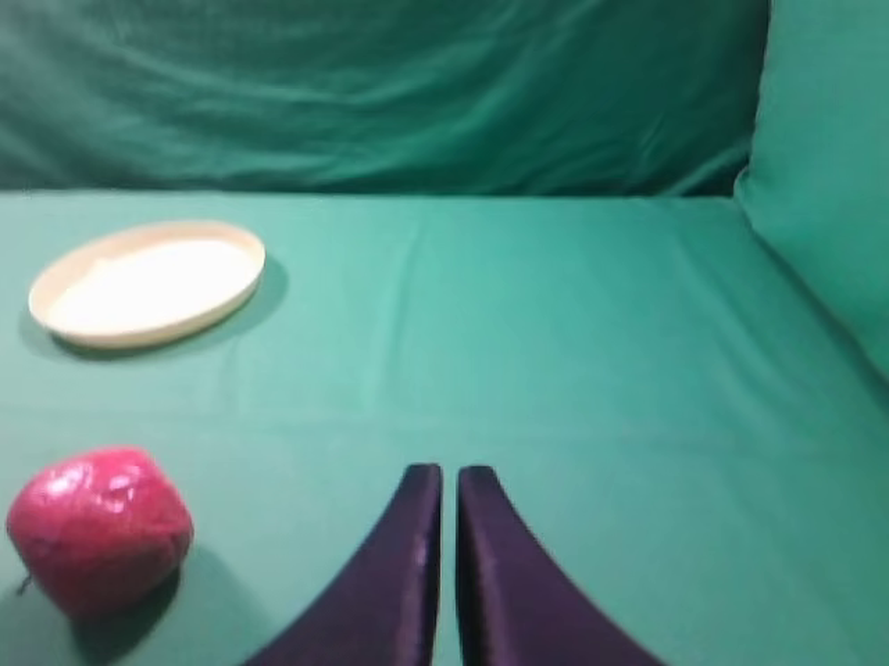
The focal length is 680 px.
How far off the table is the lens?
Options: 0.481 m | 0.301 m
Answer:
0.301 m
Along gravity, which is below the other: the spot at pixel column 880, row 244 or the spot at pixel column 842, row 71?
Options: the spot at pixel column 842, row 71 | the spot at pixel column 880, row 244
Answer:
the spot at pixel column 880, row 244
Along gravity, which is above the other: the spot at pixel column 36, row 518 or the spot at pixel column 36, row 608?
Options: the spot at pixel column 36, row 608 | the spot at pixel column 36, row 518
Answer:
the spot at pixel column 36, row 518
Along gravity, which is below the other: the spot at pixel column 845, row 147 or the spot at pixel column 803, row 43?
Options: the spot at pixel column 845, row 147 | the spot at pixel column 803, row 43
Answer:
the spot at pixel column 845, row 147
